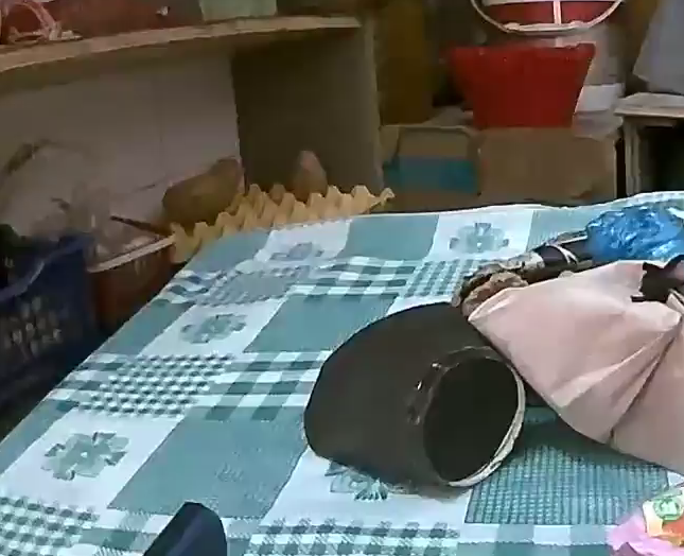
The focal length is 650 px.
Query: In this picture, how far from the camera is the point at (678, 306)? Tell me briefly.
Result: It's about 0.206 metres away.
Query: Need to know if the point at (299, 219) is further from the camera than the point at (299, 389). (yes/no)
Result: Yes.
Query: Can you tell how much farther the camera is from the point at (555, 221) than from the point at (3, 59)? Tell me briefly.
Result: I'd say 0.079 metres.
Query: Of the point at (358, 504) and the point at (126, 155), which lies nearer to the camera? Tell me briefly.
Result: I'd say the point at (358, 504).
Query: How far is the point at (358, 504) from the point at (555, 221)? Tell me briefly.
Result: They're about 0.368 metres apart.
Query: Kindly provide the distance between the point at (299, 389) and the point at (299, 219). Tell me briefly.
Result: Around 0.553 metres.
